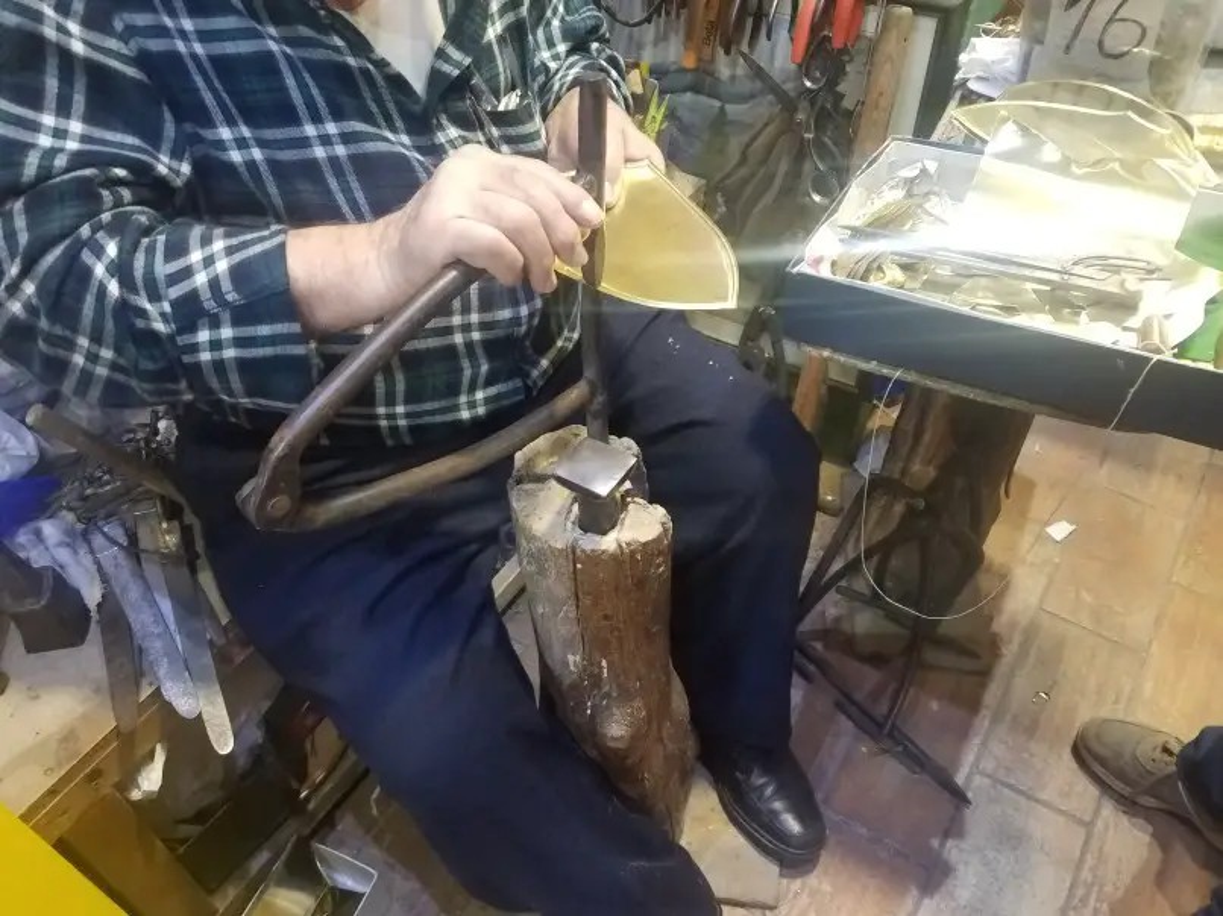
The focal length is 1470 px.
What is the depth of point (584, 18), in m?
1.512
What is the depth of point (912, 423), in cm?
175.1
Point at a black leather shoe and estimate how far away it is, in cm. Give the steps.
Position in the image: (768, 801)
Edge pixels: (713, 742), (817, 859)
Size in pixels = √((817 − 713)² + (859 − 742)²) = 157 px
Real size ≈ 17.8 cm
Distance from the camera = focal length × real size ÷ size in pixels = 1470 × 17.8 ÷ 157 = 166.7 cm
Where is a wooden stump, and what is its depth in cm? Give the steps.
Position in the image: (607, 630)
Edge pixels: (547, 436), (674, 836)
Size in pixels = √((674 − 547)² + (836 − 436)²) = 420 px
Real size ≈ 39.8 cm
Distance from the camera = focal length × real size ÷ size in pixels = 1470 × 39.8 ÷ 420 = 139.3 cm
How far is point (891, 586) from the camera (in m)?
1.959
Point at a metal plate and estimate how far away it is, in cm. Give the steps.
Position in the image: (595, 469)
Edge pixels: (553, 473), (636, 463)
Size in pixels = √((636 − 553)² + (473 − 463)²) = 84 px
Real size ≈ 7.0 cm
Distance from the camera = focal length × real size ÷ size in pixels = 1470 × 7.0 ÷ 84 = 122.5 cm
